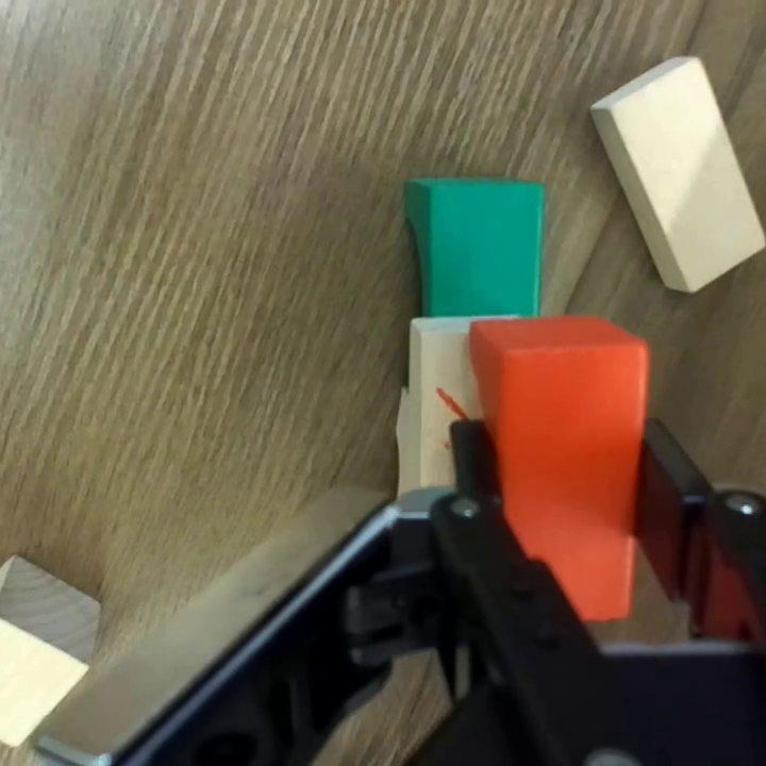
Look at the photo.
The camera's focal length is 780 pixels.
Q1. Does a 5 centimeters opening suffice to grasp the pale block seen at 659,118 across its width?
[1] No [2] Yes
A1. 2

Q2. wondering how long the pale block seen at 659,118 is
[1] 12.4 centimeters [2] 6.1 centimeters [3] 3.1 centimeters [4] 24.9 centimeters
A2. 2

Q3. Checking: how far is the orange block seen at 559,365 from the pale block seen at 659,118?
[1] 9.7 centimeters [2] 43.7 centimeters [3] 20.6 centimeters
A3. 1

